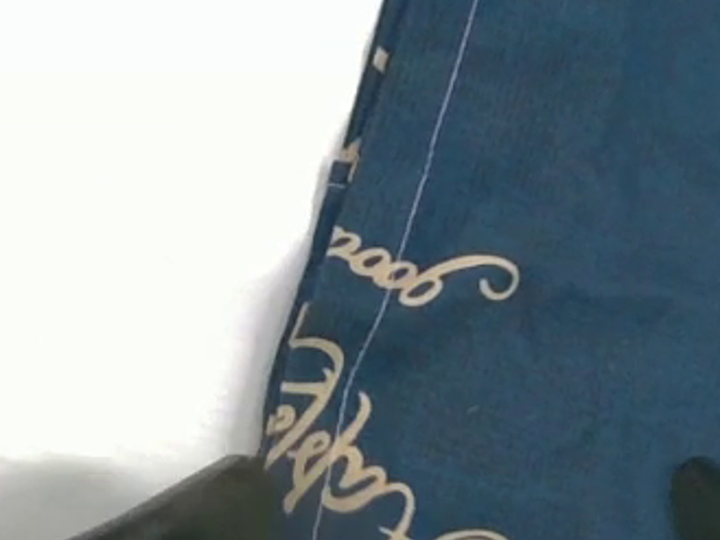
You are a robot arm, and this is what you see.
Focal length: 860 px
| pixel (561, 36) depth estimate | 24.9 centimetres |
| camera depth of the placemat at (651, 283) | 24.2 centimetres |
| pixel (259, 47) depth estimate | 21.6 centimetres |
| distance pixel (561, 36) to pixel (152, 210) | 12.7 centimetres |
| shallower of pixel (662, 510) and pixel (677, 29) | pixel (662, 510) |
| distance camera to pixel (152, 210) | 19.7 centimetres |
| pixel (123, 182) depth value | 19.7 centimetres |
